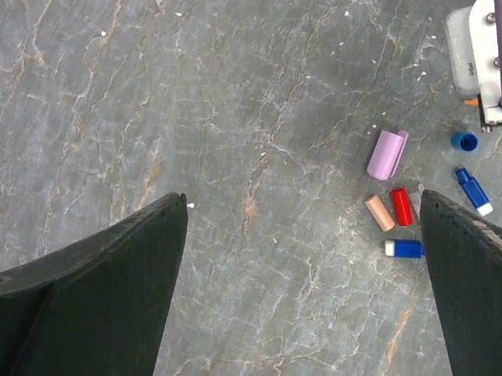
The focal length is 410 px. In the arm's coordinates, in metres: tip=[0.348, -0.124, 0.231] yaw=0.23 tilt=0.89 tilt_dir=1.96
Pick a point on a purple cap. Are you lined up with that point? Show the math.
Purple cap: at (386, 156)
Going straight down, the gripper lands at: (350, 167)
Offset right in the image: about 0.030 m
Offset up in the image: about 0.009 m
Image right, in the arm's axes = (cos(yaw), sin(yaw)) = (cos(0.23), sin(0.23)) = (0.974, 0.228)
Image up, in the arm's axes = (-sin(yaw), cos(yaw)) = (-0.228, 0.974)
Move = offset right * image right + offset up * image up = 0.030 * (0.974, 0.228) + 0.009 * (-0.228, 0.974) = (0.027, 0.016) m
Goal = tip + move = (0.348, -0.124) + (0.027, 0.016) = (0.375, -0.108) m
Length of the move = sqrt(0.027^2 + 0.016^2) = 0.031 m
Lined up (within 0.02 m)? 0.031 >= 0.02, so no
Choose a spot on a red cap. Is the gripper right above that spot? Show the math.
Red cap: at (400, 198)
Going straight down, the gripper lands at: (350, 167)
Offset right in the image: about 0.042 m
Offset up in the image: about -0.026 m
Image right, in the arm's axes = (cos(yaw), sin(yaw)) = (cos(0.23), sin(0.23)) = (0.974, 0.228)
Image up, in the arm's axes = (-sin(yaw), cos(yaw)) = (-0.228, 0.974)
Move = offset right * image right + offset up * image up = 0.042 * (0.974, 0.228) + (-0.026) * (-0.228, 0.974) = (0.047, -0.016) m
Goal = tip + move = (0.348, -0.124) + (0.047, -0.016) = (0.395, -0.140) m
Length of the move = sqrt(0.047^2 + (-0.016)^2) = 0.050 m
Lined up (within 0.02 m)? 0.050 >= 0.02, so no
